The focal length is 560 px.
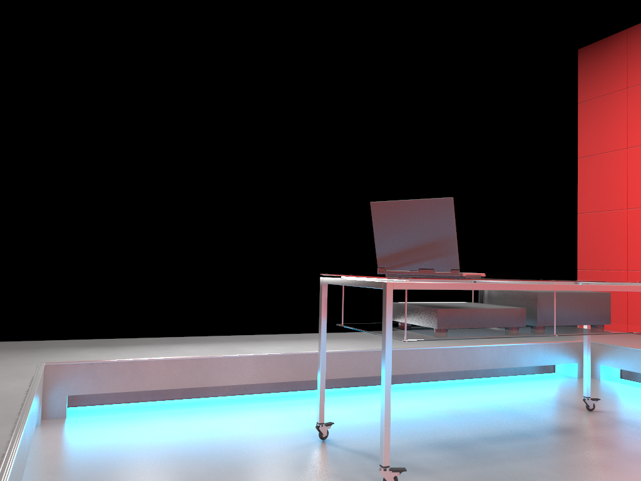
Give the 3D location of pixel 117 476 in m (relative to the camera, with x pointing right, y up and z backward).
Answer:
(-0.68, -0.79, -1.86)

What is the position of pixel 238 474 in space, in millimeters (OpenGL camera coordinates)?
(-281, -803, -1907)

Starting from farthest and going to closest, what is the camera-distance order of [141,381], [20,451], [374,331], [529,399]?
[529,399], [141,381], [374,331], [20,451]

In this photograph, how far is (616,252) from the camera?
181 inches

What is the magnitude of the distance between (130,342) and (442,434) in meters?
1.84

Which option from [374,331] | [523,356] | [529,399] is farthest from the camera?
[523,356]

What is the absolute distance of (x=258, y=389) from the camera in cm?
311

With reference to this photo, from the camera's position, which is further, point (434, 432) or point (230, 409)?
point (230, 409)

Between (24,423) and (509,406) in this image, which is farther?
(509,406)

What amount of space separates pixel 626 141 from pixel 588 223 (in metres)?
0.74

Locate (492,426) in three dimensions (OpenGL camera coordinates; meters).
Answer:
(0.80, -0.86, -2.58)

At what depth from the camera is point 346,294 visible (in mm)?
4020

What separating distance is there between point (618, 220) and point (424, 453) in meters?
3.33

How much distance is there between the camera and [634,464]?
2.11 m

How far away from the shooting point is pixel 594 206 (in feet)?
15.8

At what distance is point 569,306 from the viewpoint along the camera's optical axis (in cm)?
236

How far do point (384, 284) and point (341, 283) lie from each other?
0.32 m

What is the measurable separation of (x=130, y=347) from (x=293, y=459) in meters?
1.37

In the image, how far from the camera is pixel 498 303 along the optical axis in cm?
250

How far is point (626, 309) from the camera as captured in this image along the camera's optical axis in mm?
4493

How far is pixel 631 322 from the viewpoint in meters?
4.44

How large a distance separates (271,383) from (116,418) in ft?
2.93

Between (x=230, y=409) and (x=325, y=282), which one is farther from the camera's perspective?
(x=230, y=409)
